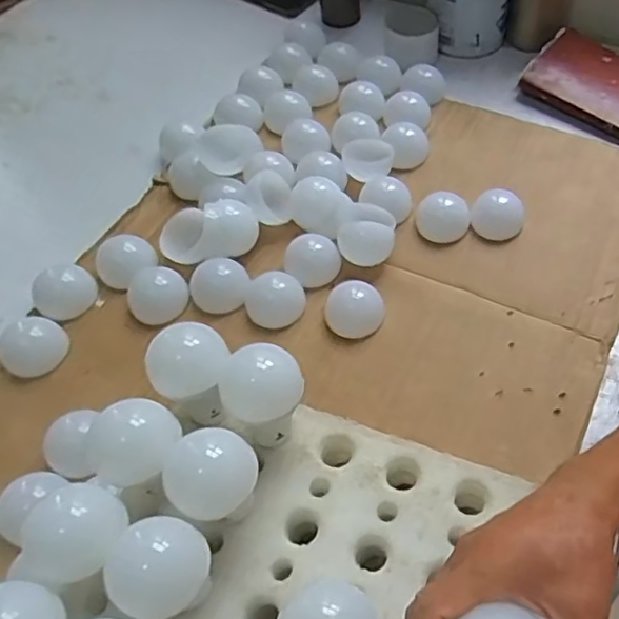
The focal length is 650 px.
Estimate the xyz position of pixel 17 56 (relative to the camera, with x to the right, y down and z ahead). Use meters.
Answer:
(-0.425, -0.380, 1.083)

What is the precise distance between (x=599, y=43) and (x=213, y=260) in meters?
0.67

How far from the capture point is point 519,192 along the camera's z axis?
78.0 cm

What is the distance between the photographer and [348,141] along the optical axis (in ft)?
2.84

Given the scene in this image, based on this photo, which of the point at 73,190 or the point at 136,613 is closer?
the point at 136,613

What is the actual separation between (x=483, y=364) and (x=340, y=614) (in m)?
0.34

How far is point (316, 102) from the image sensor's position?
3.172ft

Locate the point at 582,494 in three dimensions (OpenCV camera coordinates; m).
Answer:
(0.152, 0.103, 0.338)

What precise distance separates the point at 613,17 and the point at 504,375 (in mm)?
622

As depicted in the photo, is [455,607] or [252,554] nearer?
[455,607]

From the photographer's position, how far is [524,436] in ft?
2.06

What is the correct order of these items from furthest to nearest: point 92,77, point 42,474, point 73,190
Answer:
point 92,77 > point 73,190 > point 42,474

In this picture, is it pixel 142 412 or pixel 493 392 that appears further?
pixel 493 392

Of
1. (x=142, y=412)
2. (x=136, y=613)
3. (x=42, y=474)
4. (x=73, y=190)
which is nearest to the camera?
(x=136, y=613)

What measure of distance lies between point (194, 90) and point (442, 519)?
727 mm

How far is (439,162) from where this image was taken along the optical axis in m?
0.85

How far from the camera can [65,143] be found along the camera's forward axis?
975mm

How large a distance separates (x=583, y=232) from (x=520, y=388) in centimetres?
23.0

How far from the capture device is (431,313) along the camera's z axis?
0.72 m

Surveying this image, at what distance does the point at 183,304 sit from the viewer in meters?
0.77

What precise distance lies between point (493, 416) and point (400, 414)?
0.10m

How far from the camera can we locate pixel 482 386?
0.66 metres

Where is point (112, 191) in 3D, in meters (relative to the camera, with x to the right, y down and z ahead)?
(-0.251, -0.156, 0.930)
